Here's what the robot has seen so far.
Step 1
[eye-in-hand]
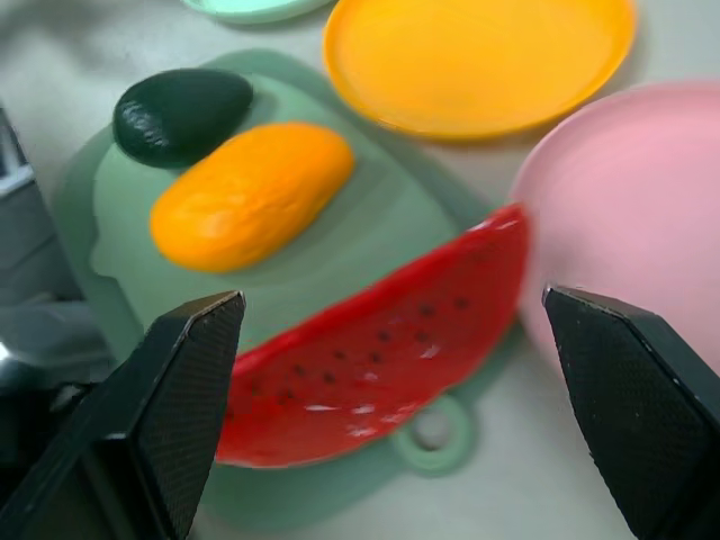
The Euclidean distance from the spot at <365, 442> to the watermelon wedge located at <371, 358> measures 4.4 centimetres.
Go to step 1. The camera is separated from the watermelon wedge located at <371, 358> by 17.7 centimetres.
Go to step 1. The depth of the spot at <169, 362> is 6.5 centimetres.
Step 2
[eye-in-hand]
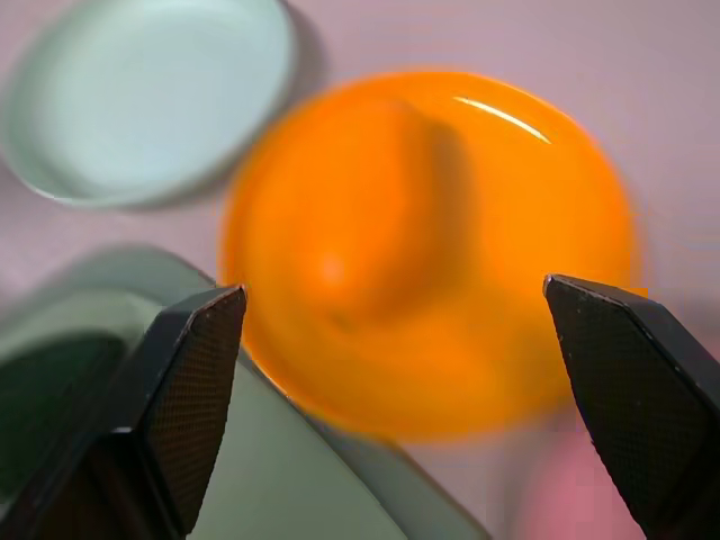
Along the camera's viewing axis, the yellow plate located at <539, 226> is 22.6 centimetres out.
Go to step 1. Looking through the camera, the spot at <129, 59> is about 36.5 centimetres away.
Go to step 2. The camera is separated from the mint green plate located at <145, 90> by 30.5 centimetres.
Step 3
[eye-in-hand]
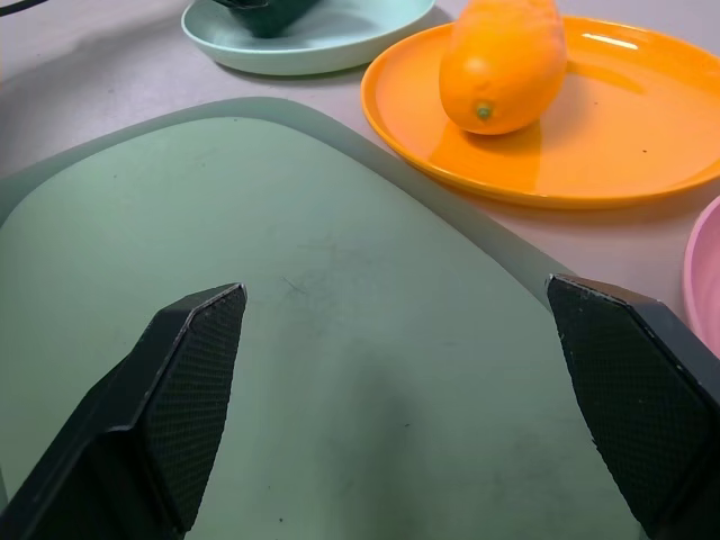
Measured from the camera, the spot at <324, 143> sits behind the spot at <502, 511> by 12.7 centimetres.
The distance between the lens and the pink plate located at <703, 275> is 14.8 centimetres.
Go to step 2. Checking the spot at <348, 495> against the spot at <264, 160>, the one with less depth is the spot at <348, 495>.
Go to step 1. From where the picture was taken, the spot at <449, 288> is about 17.3 centimetres away.
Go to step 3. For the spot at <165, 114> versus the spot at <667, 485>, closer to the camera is the spot at <667, 485>.
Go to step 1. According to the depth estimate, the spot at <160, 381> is 6.2 centimetres from the camera.
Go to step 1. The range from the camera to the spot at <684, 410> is 5.9 centimetres.
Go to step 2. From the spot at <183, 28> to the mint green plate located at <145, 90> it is 5.7 centimetres.
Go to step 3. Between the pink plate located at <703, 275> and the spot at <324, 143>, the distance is 17.9 centimetres.
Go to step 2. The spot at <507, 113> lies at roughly 24.3 centimetres from the camera.
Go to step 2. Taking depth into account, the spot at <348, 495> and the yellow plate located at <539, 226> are 15.8 centimetres apart.
